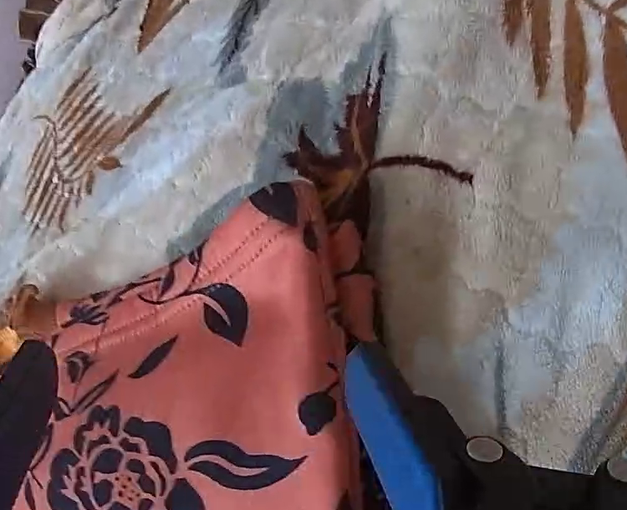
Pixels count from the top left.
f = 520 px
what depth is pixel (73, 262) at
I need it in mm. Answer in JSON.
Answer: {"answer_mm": 288}
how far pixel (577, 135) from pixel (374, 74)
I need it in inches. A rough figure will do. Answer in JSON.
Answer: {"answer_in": 3}
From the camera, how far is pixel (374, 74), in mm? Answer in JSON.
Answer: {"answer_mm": 203}
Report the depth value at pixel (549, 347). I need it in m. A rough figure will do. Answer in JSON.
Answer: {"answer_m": 0.14}
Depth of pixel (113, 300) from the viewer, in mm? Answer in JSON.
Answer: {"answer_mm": 228}
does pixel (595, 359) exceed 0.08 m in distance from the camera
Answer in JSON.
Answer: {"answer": true}
